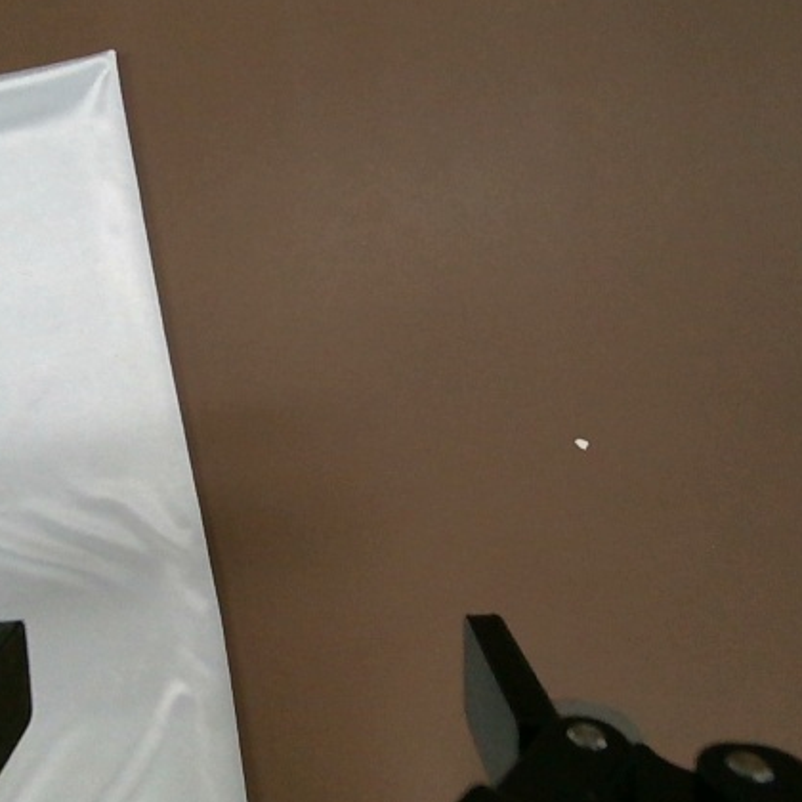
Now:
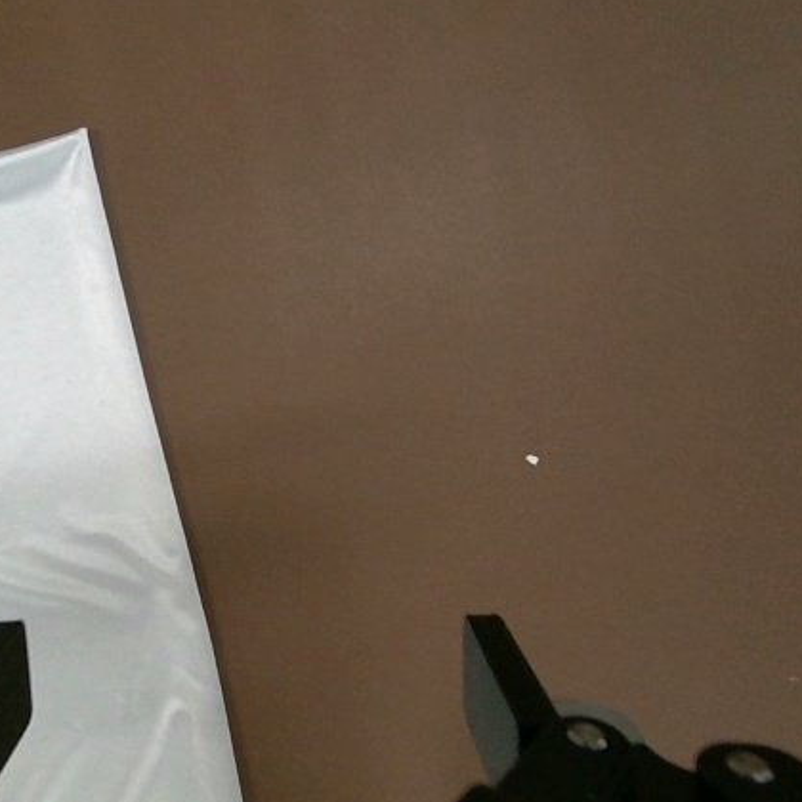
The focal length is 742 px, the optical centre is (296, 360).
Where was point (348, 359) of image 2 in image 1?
[389, 323]
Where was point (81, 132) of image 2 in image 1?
[108, 55]
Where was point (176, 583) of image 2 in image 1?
[187, 557]
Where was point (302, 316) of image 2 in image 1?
[341, 272]
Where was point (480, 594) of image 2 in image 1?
[509, 586]
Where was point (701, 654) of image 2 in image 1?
[749, 662]
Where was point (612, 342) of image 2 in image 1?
[677, 321]
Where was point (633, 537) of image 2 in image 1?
[684, 533]
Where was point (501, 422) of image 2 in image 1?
[551, 401]
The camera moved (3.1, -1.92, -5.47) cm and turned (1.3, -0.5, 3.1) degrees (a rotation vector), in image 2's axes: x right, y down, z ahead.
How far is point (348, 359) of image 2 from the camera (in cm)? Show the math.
Match in image 1: (389, 323)
Lens distortion: small
Without the rotation = (389, 323) rotated by (-1.3, 0.5, -3.1) degrees = (394, 335)
Shift in x = 394 - 348 = 46 px
Pixels from centre = 394 - 296 = 98 px
Depth = (focal length × move right - pixels from centre × move ahead) / shift = (742 × 3.1 - 98 × (-5.47)) / 46 = (2300.2 - (-536.06)) / 46 = 2836.26 / 46 = 61.7 cm
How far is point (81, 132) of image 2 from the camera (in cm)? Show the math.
Match in image 1: (108, 55)
Lens distortion: small
Without the rotation = (108, 55) rotated by (-1.3, 0.5, -3.1) degrees = (101, 85)
Shift in y = 85 - 132 = -47 px
Pixels from centre = 85 - 360 = -275 px
Depth = (focal length × move down - pixels from centre × move ahead) / shift = (742 × (-1.92) - (-275) × (-5.47)) / (-47) = (-1424.64 - 1504.25) / (-47) = -2928.89 / (-47) = 62.3 cm
